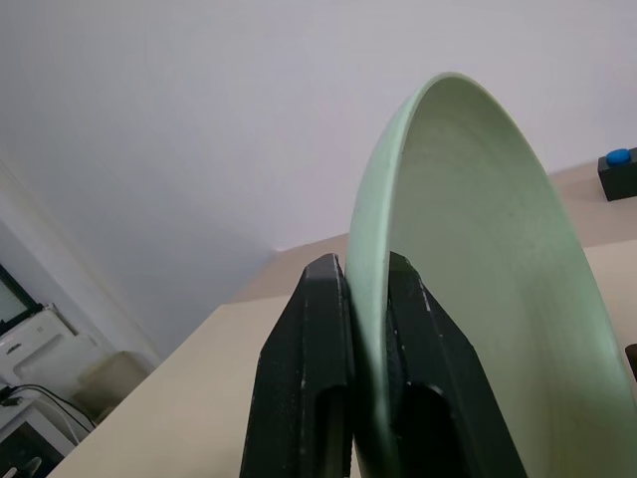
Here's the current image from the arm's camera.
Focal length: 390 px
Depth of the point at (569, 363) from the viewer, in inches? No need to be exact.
7in
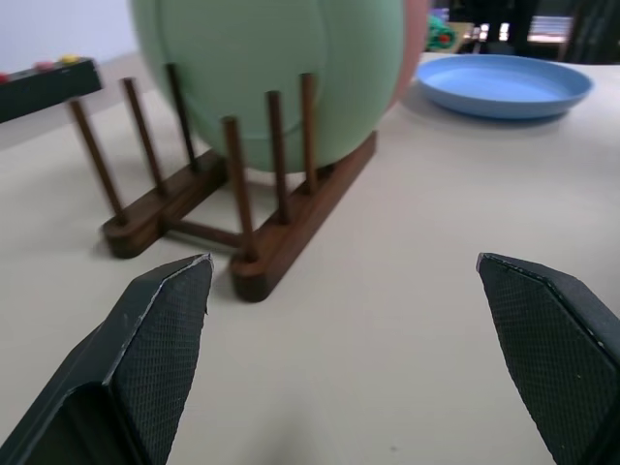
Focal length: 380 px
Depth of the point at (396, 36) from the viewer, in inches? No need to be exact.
9in
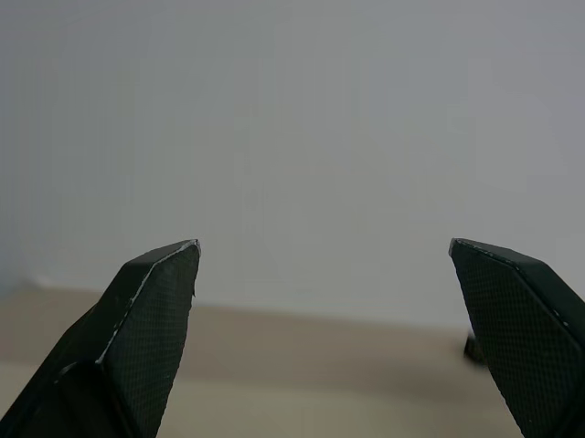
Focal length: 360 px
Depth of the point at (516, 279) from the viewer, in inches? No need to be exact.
3in
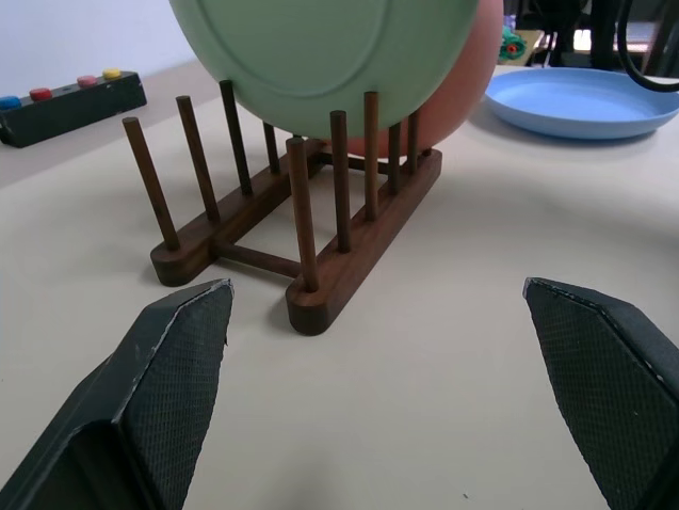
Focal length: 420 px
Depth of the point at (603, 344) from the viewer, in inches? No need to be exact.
3in
